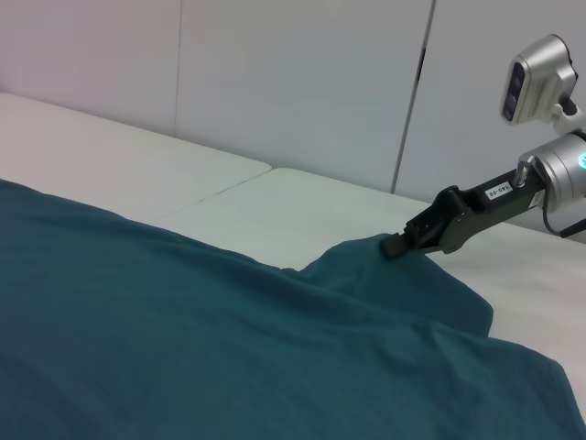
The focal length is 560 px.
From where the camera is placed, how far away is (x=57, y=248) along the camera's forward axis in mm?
503

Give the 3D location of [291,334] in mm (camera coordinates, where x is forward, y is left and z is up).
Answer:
(421, -3, -83)

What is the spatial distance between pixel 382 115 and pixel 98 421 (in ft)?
1.958

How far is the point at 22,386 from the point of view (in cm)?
33.4

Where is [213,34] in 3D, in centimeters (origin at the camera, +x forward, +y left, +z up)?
(86.0, 11.2, 29.0)

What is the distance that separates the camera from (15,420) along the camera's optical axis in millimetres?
309

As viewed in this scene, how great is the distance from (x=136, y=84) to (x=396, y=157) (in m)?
0.452

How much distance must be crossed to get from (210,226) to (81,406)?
0.299 metres

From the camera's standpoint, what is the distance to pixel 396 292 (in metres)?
0.487

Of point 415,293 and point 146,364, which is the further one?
point 415,293

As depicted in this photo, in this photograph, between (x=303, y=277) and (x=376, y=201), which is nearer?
(x=303, y=277)

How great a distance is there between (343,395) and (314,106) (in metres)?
0.544

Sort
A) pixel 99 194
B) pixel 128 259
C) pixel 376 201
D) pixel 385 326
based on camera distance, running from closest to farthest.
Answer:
1. pixel 385 326
2. pixel 128 259
3. pixel 99 194
4. pixel 376 201

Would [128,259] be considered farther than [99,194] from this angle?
No

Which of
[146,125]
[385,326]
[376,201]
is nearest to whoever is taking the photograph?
[385,326]

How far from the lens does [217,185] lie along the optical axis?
0.736 meters

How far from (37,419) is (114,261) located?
0.651 feet

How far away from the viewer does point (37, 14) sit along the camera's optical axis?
974mm

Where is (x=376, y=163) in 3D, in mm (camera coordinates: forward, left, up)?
(817, -131, 88)

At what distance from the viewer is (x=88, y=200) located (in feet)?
2.055

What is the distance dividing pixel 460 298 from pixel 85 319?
0.305 m

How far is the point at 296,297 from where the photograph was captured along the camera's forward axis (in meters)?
0.463

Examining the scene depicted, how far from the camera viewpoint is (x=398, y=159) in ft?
2.634
